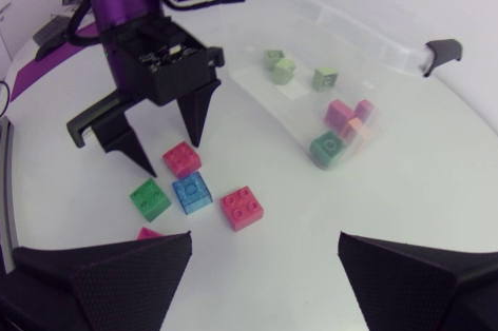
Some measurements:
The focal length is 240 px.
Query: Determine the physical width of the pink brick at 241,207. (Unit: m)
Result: 0.031 meters
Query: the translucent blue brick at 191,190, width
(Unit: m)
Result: 0.031 meters
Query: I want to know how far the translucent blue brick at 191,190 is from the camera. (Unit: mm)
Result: 232 millimeters
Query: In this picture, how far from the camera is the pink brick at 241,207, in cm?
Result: 22.7 centimeters
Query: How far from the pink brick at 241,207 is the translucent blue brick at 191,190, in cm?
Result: 5.4 centimeters
